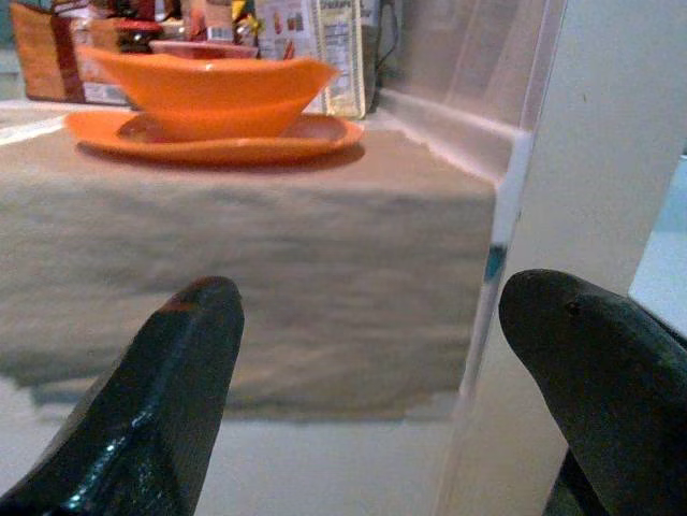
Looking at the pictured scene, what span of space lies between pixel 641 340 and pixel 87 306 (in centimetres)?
29.7

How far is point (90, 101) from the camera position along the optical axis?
2.078 feet

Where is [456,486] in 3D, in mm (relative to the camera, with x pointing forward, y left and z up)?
(383, -103, -206)

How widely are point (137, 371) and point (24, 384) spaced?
0.322m

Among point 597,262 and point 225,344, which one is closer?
point 225,344

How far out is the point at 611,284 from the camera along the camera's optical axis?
11.70 inches

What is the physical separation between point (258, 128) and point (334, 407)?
22.2 cm

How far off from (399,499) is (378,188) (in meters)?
0.304

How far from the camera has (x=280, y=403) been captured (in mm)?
337

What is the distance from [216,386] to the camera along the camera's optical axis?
8.2cm

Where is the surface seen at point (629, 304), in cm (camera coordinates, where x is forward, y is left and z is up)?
(7.3, -4.9, -0.8)

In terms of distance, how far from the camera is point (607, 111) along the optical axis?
246 mm

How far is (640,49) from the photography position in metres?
0.233

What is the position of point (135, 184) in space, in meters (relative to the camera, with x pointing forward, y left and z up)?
(0.250, 0.119, 0.041)

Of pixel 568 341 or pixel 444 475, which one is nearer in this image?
pixel 568 341

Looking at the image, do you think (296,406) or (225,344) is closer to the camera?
(225,344)

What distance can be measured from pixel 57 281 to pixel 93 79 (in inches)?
18.84

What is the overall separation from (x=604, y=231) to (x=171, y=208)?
0.895 ft

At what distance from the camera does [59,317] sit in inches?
10.90

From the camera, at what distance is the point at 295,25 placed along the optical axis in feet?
1.748

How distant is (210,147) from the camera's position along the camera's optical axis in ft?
0.834

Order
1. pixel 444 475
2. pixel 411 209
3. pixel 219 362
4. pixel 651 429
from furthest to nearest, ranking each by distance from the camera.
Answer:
pixel 444 475 > pixel 411 209 > pixel 219 362 > pixel 651 429

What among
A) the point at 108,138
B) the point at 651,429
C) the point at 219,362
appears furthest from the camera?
the point at 108,138
